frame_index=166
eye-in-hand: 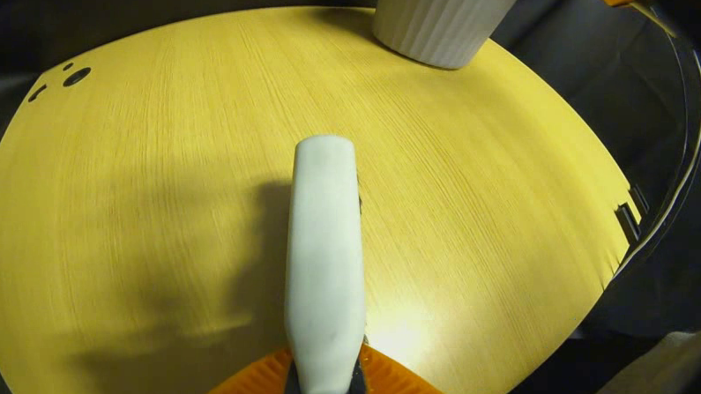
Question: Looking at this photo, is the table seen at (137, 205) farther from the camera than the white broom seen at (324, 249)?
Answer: Yes

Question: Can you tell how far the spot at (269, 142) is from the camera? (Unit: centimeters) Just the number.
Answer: 23.0

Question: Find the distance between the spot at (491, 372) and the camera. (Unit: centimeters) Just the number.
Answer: 17.5

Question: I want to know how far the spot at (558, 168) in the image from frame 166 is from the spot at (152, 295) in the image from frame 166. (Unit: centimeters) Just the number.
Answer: 49.5

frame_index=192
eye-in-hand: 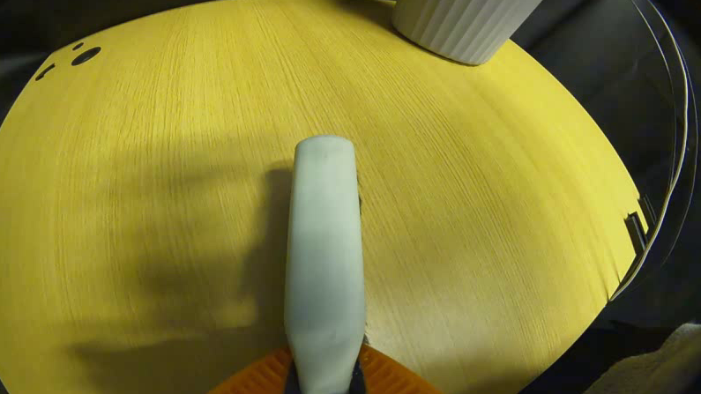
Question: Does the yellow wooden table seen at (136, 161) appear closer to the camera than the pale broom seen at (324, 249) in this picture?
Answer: No

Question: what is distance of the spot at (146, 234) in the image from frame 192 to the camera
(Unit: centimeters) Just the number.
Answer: 15.2

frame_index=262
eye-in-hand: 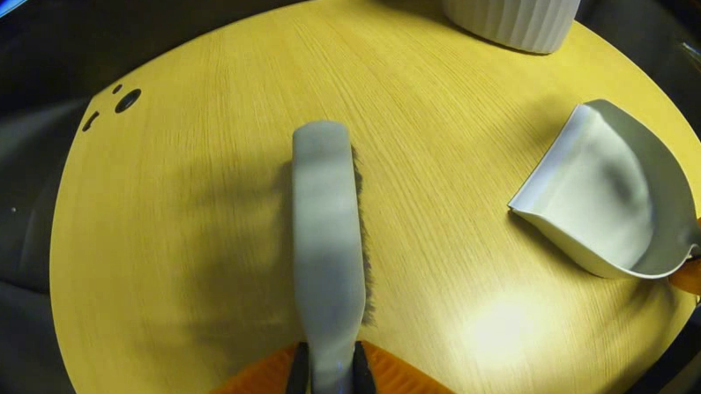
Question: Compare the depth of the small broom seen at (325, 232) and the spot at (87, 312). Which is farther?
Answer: spot at (87, 312)

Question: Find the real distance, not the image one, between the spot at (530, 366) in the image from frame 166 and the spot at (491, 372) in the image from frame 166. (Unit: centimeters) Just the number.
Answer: 5.6

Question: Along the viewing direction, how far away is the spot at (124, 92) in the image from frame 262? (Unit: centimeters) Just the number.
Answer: 32.8

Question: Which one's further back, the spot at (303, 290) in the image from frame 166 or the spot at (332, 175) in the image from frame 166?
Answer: spot at (332, 175) in the image from frame 166

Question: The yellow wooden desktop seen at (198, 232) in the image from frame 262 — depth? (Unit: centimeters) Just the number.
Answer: 20.8

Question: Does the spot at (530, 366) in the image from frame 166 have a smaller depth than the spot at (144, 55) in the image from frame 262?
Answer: Yes

